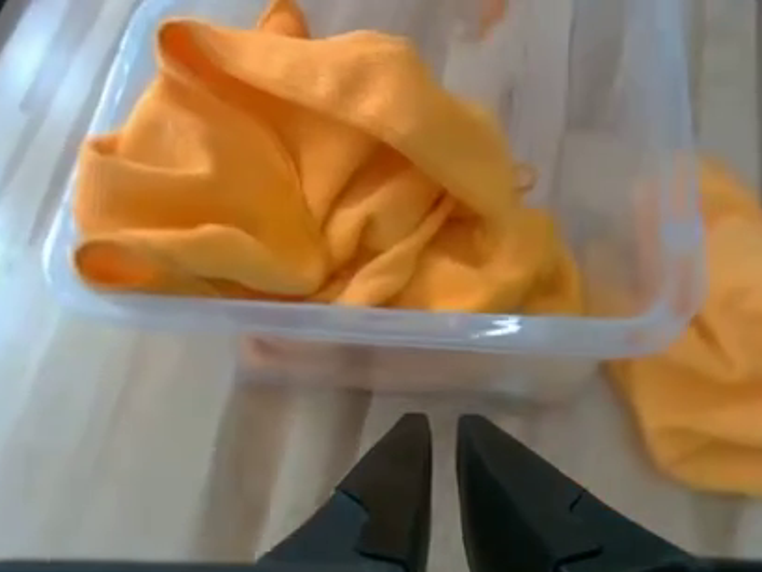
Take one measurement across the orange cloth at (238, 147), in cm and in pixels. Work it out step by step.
Real size: about 18.3 cm
Endpoints: (89, 139), (511, 164)
Apparent size = sqrt((511 - 89)^2 + (164 - 139)^2) = 423 px
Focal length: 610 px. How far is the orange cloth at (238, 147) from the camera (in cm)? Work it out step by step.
Distance from the camera = focal length * real size / apparent size = 610 * 18.3 / 423 = 26.4 cm
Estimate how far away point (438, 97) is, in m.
0.252
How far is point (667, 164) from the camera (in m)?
0.233
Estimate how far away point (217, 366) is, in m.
0.381
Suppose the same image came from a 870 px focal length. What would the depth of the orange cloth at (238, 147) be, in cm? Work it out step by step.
Distance from the camera = focal length * real size / apparent size = 870 * 18.3 / 423 = 37.6 cm
